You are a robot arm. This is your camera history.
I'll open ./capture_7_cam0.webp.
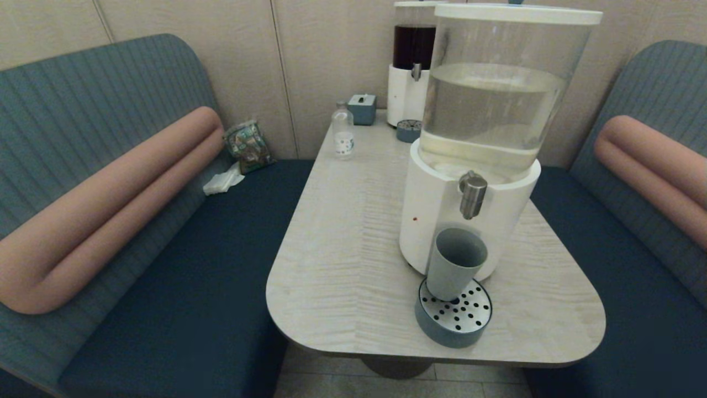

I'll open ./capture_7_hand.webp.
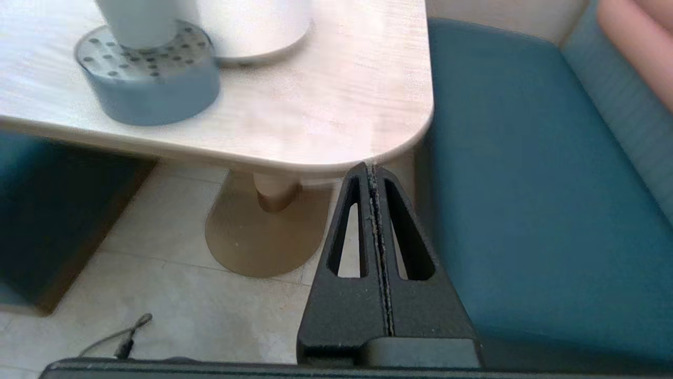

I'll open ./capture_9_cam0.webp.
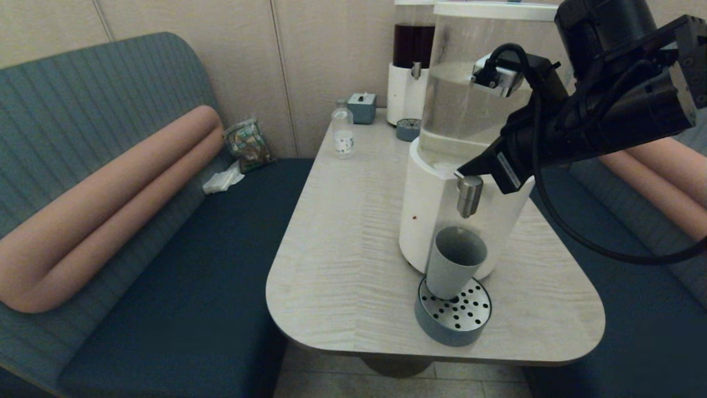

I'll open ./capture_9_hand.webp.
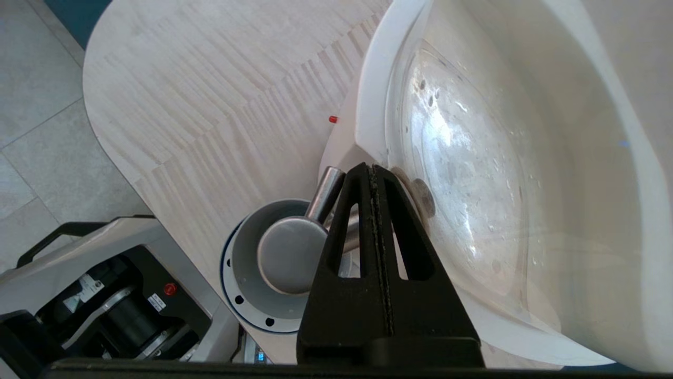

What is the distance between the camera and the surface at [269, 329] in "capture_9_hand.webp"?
31.2 cm
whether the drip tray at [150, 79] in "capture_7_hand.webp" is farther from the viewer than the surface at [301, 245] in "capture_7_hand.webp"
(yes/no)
No
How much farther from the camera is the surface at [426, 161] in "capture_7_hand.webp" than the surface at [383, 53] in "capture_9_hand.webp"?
75.7 cm
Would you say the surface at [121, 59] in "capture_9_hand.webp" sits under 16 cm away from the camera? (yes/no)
No
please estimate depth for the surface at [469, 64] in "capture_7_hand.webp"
109.6 cm
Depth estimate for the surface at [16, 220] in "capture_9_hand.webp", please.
103.1 cm
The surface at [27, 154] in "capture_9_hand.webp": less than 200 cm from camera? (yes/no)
Yes
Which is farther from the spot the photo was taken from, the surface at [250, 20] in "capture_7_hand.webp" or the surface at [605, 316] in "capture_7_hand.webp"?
The surface at [605, 316] in "capture_7_hand.webp"
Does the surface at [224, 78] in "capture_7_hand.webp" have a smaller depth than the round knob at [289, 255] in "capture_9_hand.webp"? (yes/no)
No
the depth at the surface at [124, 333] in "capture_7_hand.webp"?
90.7 cm
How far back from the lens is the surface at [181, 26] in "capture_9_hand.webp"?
38.6 cm
